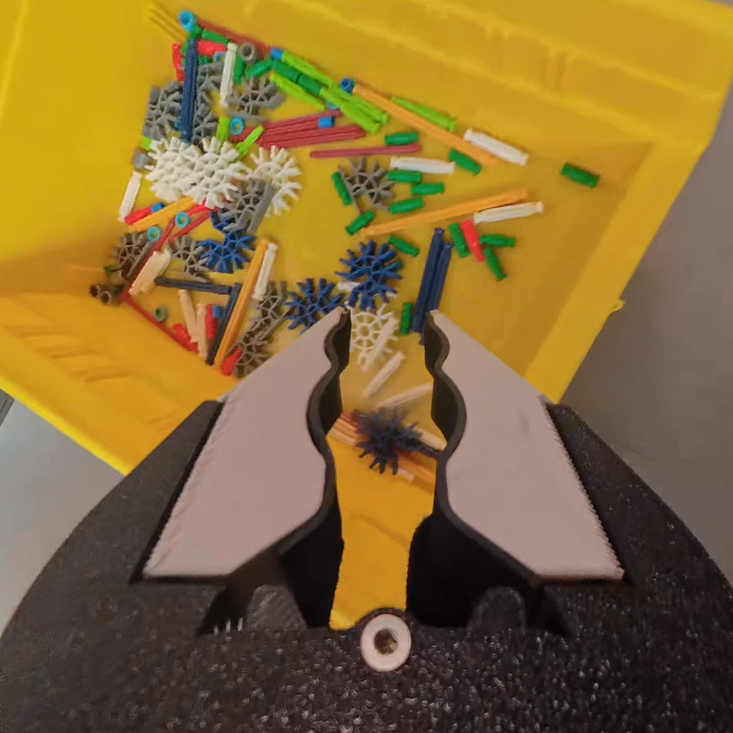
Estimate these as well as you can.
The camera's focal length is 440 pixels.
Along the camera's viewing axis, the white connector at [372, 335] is 9.5 inches out.
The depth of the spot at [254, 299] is 10.4 inches.
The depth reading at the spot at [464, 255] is 8.7 inches.
